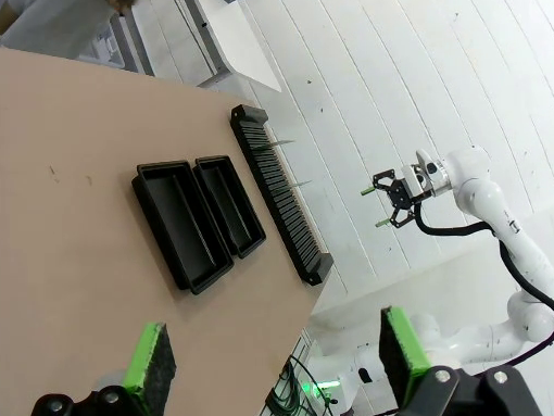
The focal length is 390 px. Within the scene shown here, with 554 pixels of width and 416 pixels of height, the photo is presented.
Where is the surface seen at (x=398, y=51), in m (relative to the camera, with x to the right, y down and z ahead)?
(0.641, -0.830, 1.910)

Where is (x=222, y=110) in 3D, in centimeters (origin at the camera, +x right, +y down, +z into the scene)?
(-13.4, -23.7, 93.0)

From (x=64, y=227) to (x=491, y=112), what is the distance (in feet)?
6.626

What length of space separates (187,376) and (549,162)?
6.735 ft

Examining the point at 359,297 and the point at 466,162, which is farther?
the point at 359,297

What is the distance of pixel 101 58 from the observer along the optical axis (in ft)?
6.202

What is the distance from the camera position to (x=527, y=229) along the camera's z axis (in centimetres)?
180.8

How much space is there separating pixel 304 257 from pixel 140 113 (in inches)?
21.21

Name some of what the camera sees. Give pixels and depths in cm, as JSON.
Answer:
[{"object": "matte tan table", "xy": [38, 208], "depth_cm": 35.8}, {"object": "rack", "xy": [278, 191], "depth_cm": 100.1}]

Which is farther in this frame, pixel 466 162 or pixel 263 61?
pixel 263 61

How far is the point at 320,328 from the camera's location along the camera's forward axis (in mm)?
2217

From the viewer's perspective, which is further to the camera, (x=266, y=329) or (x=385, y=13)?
(x=385, y=13)

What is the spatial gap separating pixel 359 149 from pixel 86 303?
183.7 cm

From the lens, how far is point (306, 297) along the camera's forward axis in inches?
36.82

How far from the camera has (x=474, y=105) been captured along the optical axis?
1823mm

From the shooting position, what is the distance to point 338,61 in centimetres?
201.7

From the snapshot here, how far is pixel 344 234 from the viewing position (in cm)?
212.9

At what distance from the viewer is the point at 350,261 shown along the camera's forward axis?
2.141m
